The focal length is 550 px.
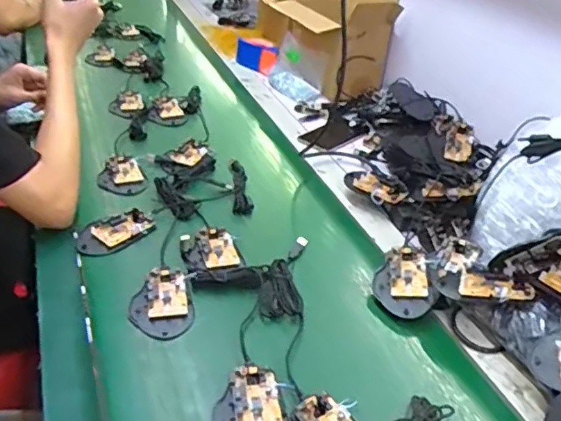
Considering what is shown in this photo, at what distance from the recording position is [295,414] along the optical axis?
534 millimetres

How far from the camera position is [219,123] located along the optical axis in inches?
40.81

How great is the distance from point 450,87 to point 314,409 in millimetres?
836

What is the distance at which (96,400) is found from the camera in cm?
56.2

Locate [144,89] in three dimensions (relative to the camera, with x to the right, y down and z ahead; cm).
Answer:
(-29.2, -25.9, 118.1)

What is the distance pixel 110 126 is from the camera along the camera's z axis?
105.1 centimetres

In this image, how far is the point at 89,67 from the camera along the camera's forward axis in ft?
4.192

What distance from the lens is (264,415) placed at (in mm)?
537

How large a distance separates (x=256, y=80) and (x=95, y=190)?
54.1 cm

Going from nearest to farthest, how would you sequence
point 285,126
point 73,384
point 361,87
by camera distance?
1. point 73,384
2. point 285,126
3. point 361,87

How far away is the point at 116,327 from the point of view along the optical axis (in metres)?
0.625

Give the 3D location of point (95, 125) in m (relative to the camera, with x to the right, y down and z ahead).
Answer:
(-0.352, -0.162, 1.052)

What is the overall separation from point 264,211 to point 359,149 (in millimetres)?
273

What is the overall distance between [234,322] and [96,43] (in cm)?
96.7

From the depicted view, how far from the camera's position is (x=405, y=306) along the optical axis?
26.40 inches

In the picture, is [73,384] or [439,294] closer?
[73,384]

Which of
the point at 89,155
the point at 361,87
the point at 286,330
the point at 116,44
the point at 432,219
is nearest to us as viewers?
the point at 286,330

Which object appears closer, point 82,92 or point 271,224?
point 271,224

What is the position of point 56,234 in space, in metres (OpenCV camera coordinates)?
(-0.311, 0.033, 0.768)

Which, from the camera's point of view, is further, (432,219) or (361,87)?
(361,87)

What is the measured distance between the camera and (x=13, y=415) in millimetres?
933

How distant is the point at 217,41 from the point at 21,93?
68.4 centimetres

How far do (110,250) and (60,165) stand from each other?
0.422 feet
